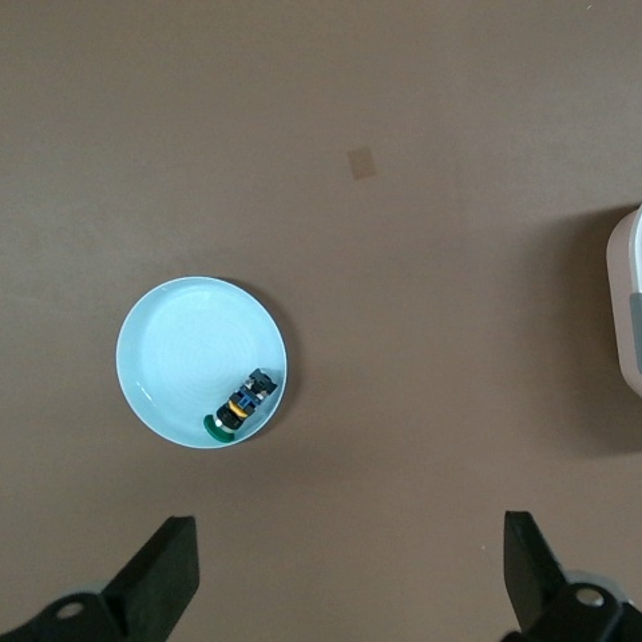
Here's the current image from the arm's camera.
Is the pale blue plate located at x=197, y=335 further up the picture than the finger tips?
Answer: Yes.
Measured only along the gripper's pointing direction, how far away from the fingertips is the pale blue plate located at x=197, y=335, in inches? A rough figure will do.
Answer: About 16 in.
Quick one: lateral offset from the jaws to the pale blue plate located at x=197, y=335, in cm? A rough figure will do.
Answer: Roughly 19 cm to the left.
